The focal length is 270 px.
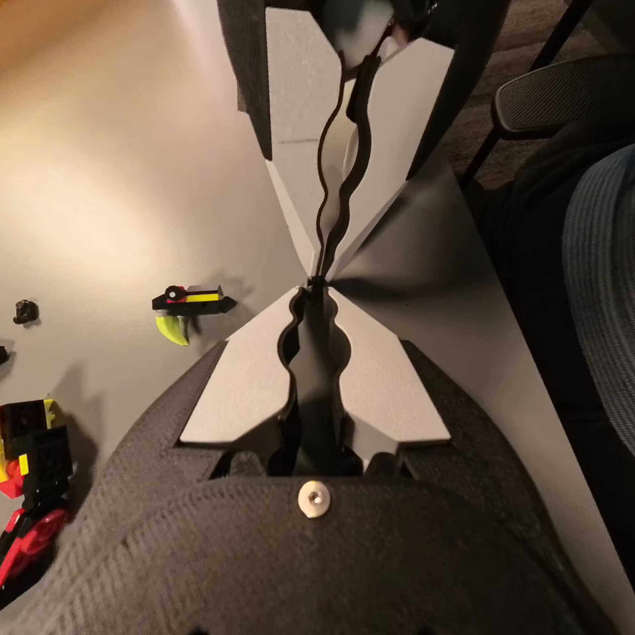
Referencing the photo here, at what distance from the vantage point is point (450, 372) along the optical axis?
0.459ft

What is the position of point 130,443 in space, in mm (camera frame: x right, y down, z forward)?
(-44, 30, 63)

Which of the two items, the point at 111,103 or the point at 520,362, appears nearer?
the point at 520,362

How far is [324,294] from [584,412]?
0.186 meters

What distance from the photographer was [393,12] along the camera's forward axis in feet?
0.294

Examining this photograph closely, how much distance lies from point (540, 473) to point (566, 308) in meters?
0.120

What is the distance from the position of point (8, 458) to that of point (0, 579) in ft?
0.149

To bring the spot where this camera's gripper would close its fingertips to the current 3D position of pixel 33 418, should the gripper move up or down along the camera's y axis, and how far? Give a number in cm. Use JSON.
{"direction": "down", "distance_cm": 6.4}

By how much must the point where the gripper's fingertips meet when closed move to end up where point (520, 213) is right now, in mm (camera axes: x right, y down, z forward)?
(178, -76, 82)

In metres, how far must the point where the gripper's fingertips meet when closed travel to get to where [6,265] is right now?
0.197

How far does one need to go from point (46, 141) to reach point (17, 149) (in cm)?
2.1

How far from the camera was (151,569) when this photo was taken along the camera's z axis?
42 millimetres

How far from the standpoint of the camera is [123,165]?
0.186 meters

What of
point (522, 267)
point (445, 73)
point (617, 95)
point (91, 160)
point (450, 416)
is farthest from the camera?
point (617, 95)

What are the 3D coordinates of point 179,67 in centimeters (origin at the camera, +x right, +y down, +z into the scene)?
(-10.8, -19.7, 21.0)

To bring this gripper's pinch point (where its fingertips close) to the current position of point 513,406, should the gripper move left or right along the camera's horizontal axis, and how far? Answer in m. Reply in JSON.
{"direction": "right", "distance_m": 0.099}

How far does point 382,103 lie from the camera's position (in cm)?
9.7

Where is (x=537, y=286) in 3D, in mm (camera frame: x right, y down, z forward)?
(167, -23, 201)

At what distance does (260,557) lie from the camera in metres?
0.043

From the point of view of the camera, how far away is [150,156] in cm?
18.7

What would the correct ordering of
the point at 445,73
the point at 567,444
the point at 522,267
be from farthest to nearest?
the point at 522,267 → the point at 567,444 → the point at 445,73

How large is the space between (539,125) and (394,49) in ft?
0.948

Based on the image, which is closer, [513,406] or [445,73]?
[445,73]

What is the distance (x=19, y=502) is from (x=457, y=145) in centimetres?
131.0

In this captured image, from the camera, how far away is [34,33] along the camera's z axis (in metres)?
0.227

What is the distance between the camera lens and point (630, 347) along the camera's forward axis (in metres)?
0.149

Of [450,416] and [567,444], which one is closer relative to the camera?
[450,416]
